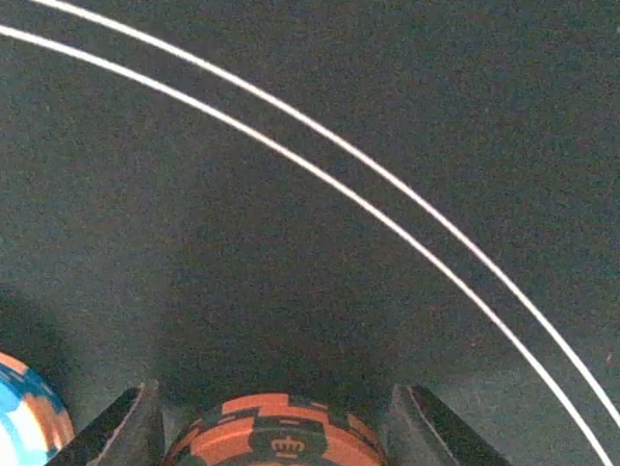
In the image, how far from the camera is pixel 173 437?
0.248 ft

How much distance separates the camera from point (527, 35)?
0.096m

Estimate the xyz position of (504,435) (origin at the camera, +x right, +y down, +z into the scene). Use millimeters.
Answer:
(37, 39, 109)

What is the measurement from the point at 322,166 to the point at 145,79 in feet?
0.111

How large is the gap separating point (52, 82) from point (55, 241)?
0.028 m

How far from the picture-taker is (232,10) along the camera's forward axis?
9.0 centimetres

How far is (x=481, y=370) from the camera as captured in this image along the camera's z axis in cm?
10.6

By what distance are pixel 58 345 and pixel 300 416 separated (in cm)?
4.7

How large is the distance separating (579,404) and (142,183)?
9.2cm

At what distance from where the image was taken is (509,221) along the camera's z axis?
0.102 m

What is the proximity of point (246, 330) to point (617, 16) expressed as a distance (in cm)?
8.4

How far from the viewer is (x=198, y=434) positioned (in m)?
0.087

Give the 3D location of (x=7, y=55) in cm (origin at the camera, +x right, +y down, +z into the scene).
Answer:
(-5.1, -3.0, 8.8)

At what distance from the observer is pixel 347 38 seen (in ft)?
0.305

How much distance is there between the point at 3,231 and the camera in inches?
3.67

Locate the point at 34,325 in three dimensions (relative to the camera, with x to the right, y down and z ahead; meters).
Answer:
(-0.051, 0.017, 0.097)

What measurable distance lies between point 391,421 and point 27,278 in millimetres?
67

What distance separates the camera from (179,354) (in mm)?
100

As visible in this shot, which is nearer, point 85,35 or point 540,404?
point 85,35
